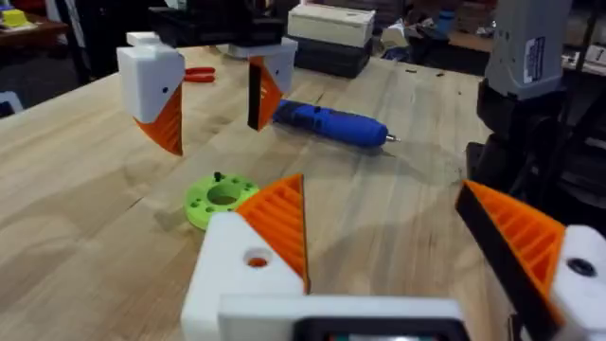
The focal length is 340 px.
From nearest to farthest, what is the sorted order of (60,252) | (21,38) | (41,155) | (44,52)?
(60,252), (41,155), (21,38), (44,52)

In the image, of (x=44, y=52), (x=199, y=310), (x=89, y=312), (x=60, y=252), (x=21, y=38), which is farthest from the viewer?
(x=44, y=52)

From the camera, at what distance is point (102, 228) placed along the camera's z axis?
37.1cm

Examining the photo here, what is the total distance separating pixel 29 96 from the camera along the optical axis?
8.345ft

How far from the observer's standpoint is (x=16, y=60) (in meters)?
3.112

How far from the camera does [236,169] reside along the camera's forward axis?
47.7 centimetres

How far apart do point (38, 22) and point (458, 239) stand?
5.482ft

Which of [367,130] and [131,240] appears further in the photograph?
[367,130]

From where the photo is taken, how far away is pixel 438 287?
1.125 ft

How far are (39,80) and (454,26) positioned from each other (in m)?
3.078

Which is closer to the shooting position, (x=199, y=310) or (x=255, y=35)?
(x=199, y=310)

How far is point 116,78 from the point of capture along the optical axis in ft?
2.289

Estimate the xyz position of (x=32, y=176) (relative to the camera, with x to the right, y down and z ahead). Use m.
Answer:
(-0.336, 0.003, 0.433)

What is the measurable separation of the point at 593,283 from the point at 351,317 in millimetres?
99

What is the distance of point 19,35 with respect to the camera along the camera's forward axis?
1.230 metres

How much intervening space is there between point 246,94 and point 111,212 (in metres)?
0.371

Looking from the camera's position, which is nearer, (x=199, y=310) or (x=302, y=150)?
(x=199, y=310)

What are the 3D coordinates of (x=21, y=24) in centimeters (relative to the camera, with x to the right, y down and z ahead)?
(-105.1, -56.5, 129.9)

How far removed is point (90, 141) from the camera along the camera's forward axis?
1.659 feet

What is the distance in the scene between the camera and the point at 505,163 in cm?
43.7

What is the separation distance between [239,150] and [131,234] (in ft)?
0.653

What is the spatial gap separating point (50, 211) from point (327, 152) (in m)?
0.361

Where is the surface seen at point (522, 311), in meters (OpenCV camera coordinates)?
(0.102, 0.063, 0.159)
